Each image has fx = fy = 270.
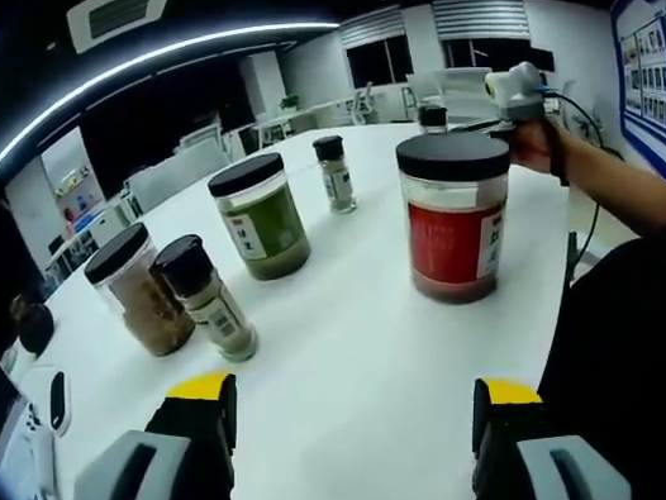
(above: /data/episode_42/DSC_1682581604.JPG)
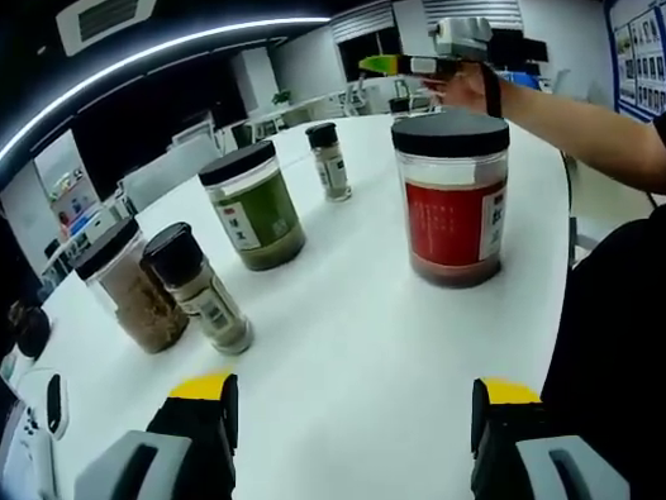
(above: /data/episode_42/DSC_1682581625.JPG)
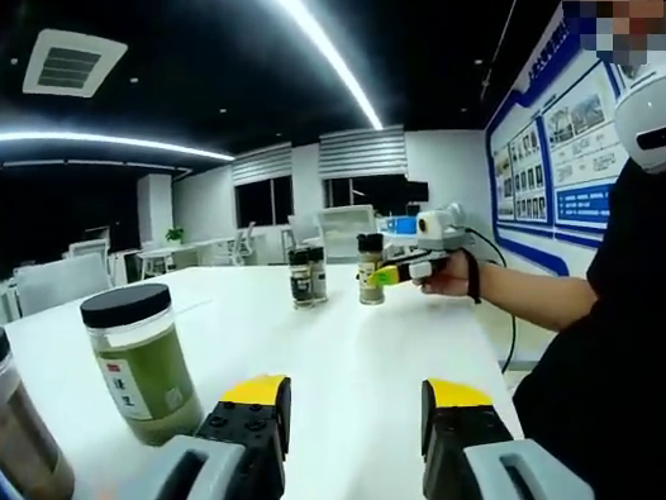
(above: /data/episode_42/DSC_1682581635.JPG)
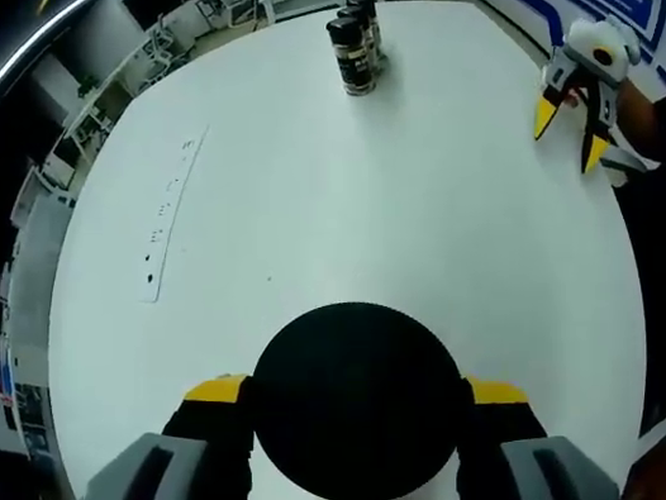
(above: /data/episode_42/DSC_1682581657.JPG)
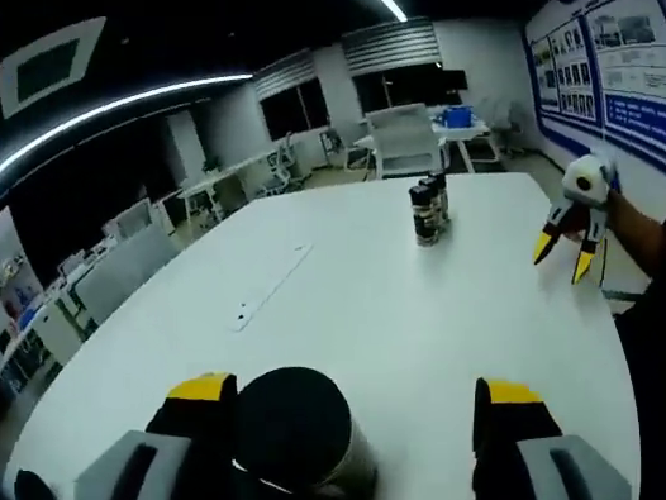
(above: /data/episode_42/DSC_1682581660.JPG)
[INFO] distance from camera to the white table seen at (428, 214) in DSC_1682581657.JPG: 9.0 inches.
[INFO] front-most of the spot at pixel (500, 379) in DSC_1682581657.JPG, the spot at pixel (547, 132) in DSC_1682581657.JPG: The spot at pixel (500, 379) in DSC_1682581657.JPG.
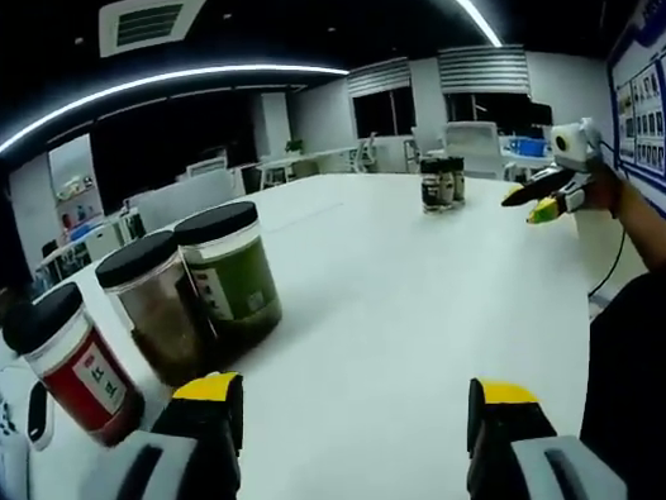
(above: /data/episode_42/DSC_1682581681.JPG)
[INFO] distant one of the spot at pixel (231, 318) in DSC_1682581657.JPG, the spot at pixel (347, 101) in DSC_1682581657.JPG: The spot at pixel (347, 101) in DSC_1682581657.JPG.
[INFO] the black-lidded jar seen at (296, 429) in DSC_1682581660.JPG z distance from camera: 5.2 inches.
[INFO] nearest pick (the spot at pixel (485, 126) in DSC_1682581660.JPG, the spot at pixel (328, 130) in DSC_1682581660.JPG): The spot at pixel (485, 126) in DSC_1682581660.JPG.
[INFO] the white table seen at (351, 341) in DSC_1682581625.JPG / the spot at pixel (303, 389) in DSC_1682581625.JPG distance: 1.9 inches.
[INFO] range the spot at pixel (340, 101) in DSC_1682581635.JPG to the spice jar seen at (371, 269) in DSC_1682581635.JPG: 148.6 inches.
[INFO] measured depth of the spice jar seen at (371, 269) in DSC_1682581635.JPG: 15.5 inches.
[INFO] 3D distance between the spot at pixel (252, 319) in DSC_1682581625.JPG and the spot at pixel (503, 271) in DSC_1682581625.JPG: 8.8 inches.
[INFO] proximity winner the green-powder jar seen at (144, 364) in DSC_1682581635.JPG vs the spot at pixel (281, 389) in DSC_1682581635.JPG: The spot at pixel (281, 389) in DSC_1682581635.JPG.
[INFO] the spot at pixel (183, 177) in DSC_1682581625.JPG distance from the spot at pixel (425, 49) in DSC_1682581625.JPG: 174.1 inches.
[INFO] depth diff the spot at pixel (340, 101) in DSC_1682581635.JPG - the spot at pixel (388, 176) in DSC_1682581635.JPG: -34.2 inches.
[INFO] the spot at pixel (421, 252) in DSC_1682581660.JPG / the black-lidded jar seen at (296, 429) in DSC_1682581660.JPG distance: 15.7 inches.
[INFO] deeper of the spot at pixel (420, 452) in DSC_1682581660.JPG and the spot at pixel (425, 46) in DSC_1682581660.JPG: The spot at pixel (425, 46) in DSC_1682581660.JPG.
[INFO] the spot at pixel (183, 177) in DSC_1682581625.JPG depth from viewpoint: 38.7 inches.
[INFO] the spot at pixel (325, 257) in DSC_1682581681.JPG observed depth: 15.6 inches.
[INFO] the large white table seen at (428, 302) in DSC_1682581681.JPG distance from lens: 10.1 inches.
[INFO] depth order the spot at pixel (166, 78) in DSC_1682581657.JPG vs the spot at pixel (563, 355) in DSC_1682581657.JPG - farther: The spot at pixel (166, 78) in DSC_1682581657.JPG.
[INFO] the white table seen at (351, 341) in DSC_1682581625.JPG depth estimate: 7.2 inches.
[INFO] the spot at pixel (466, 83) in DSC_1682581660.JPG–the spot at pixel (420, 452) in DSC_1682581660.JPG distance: 175.8 inches.
